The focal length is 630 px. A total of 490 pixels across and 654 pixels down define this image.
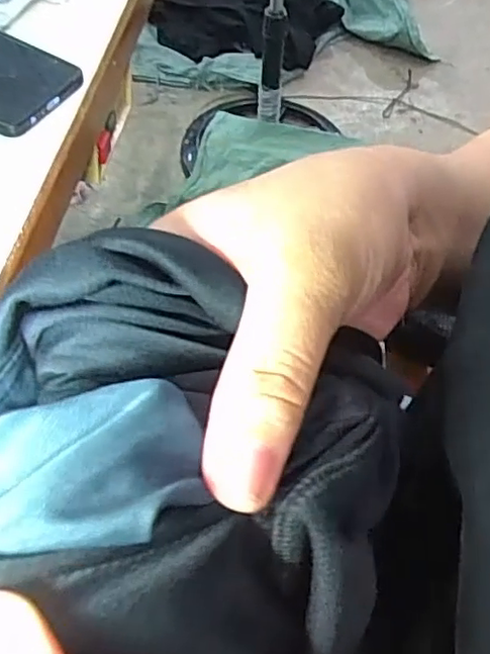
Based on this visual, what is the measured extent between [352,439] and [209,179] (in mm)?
1270

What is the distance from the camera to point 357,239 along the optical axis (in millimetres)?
170

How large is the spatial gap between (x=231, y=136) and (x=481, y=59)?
2.854ft

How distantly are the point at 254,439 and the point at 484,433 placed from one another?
76mm

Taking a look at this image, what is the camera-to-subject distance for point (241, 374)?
15.3cm

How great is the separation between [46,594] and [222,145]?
136.6 cm

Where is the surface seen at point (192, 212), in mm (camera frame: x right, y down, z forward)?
(-15, -33, 183)

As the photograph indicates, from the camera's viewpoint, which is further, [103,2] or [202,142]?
[202,142]

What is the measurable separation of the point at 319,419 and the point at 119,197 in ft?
4.32

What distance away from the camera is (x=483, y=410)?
0.18m

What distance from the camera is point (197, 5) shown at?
5.562 ft

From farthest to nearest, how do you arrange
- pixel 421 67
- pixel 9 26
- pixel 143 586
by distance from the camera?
1. pixel 421 67
2. pixel 9 26
3. pixel 143 586

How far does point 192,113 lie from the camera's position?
1604mm

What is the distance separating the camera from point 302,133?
1372mm

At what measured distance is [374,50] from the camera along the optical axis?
69.36 inches

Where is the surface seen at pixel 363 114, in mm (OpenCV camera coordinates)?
(311, -559, 1636)

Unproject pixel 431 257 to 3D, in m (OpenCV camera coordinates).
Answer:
(0.069, -0.026, 0.231)

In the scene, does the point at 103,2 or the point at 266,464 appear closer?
the point at 266,464

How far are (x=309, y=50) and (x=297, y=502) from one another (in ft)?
5.75

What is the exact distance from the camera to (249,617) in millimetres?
148

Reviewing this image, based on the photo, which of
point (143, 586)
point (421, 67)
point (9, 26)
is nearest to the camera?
point (143, 586)

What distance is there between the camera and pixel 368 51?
5.779 ft

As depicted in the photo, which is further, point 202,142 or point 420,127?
point 420,127
